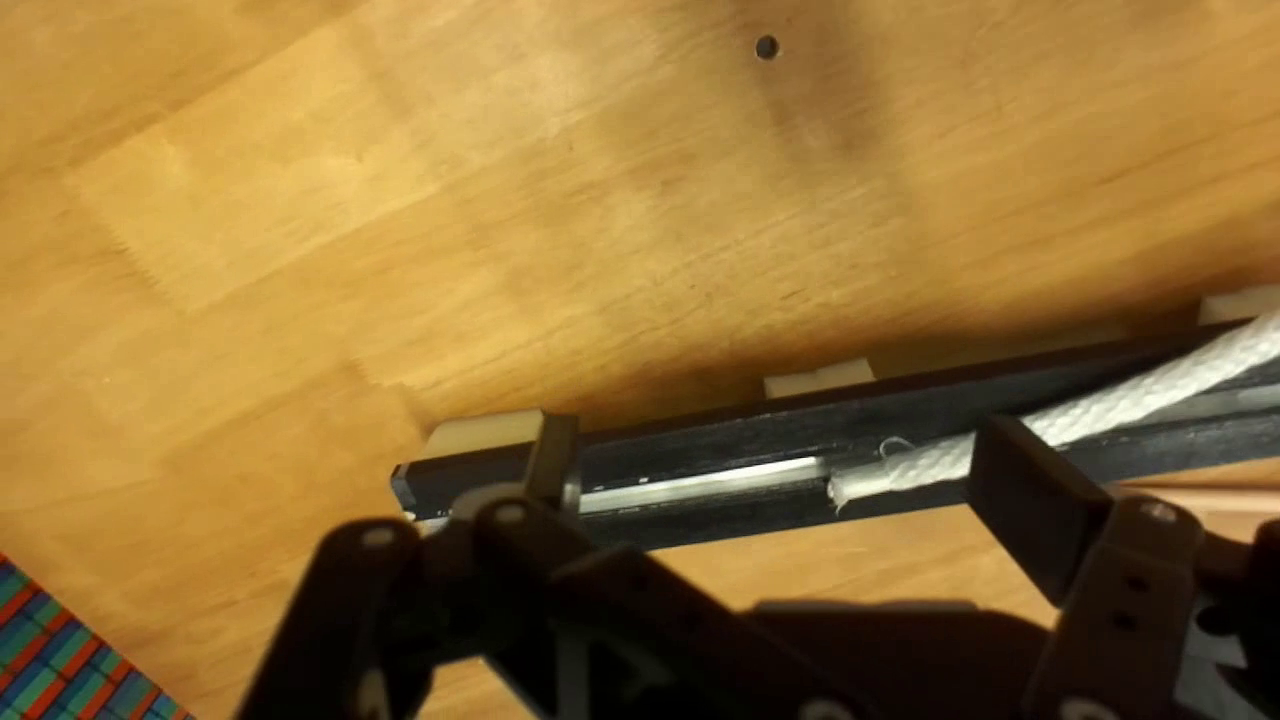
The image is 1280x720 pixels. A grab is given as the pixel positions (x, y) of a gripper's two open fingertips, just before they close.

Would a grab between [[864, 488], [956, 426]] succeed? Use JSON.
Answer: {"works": false, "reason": "finger_hits_object"}

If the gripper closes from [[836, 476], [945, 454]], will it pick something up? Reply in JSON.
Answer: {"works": false, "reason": "too_narrow"}

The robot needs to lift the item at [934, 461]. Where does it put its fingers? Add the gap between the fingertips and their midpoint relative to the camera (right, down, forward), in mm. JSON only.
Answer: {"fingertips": [[882, 436], [898, 493]], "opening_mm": 34, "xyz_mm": [110, 45, 328]}

